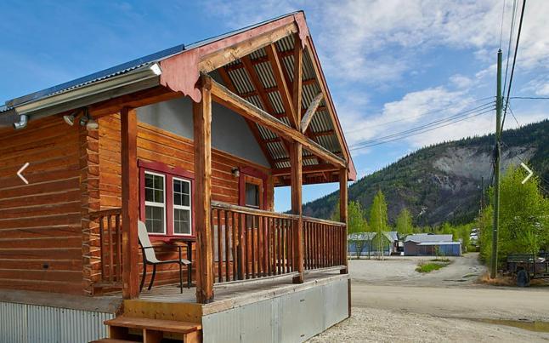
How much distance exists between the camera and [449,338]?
804 cm

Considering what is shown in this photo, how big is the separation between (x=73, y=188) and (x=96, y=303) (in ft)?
5.26

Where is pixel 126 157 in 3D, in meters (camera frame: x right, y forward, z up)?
(-1.75, 5.29, 0.16)

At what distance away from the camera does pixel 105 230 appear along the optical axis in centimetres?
617

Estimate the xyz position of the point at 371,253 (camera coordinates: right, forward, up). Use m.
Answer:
(15.39, 71.06, -12.90)

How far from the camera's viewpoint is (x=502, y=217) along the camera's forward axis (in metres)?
22.7

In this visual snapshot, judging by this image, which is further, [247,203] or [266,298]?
[247,203]

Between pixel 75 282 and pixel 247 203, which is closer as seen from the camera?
pixel 75 282

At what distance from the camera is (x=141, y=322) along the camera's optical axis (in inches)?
191

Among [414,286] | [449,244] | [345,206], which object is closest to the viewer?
[345,206]

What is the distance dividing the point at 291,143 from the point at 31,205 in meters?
4.11

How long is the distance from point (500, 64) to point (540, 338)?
16380 mm

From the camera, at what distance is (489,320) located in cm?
1074

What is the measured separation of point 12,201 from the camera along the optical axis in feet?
22.6

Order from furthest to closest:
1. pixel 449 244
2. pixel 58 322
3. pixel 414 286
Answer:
pixel 449 244
pixel 414 286
pixel 58 322

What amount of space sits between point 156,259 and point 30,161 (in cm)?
236

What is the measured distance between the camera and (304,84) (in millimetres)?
9211

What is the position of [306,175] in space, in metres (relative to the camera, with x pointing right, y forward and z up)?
(0.88, 12.46, -0.12)

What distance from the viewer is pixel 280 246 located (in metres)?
6.91

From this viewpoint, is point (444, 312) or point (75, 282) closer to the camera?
point (75, 282)

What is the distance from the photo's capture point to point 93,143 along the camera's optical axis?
609 centimetres

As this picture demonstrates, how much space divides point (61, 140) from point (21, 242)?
1.76 meters

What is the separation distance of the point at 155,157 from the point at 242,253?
2.51m
